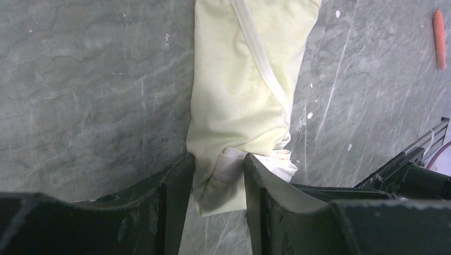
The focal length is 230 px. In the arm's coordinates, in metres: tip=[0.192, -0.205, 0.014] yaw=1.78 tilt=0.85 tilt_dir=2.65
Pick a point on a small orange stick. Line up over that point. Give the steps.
Small orange stick: at (439, 24)
Going straight down, the gripper lands at: (215, 155)
Gap right in the image ~ 0.401 m
Gap up in the image ~ 0.119 m
Image right, in the arm's axes = (cos(yaw), sin(yaw)) = (cos(1.78), sin(1.78)) = (-0.208, 0.978)
Image up, in the arm's axes = (-sin(yaw), cos(yaw)) = (-0.978, -0.208)
Move = gap right * image right + gap up * image up = 0.401 * (-0.208, 0.978) + 0.119 * (-0.978, -0.208) = (-0.200, 0.367) m
Target = tip + move = (0.192, -0.205) + (-0.200, 0.367) = (-0.008, 0.162) m
Length of the move = sqrt((-0.200)**2 + 0.367**2) = 0.418 m
Lined up before moving (within 0.02 m)? 0.418 >= 0.02, so no
